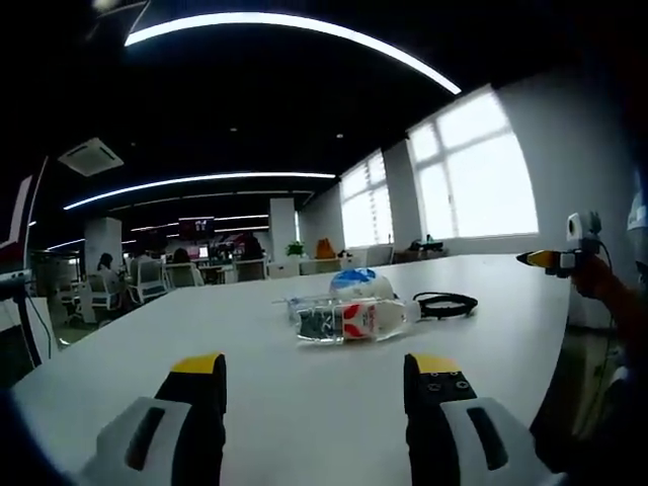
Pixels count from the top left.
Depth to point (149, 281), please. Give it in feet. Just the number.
7.5
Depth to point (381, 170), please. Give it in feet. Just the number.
13.3
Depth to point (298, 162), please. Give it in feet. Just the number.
14.9
